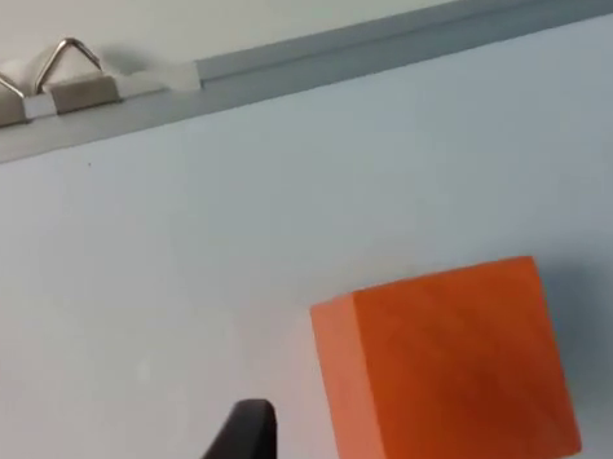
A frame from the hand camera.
Question: From where this photo was taken, how far away is the orange cube @ (448, 391)? Give it in inches. Digits only.
Answer: 7.7

Question: From where this photo was taken, how far away is the spot at pixel (8, 251)? Give it in inches. Digits only.
Answer: 9.3

Question: From where this photo was taken, how far away is the spot at pixel (525, 202)? Give it in inches. Digits only.
Answer: 10.8

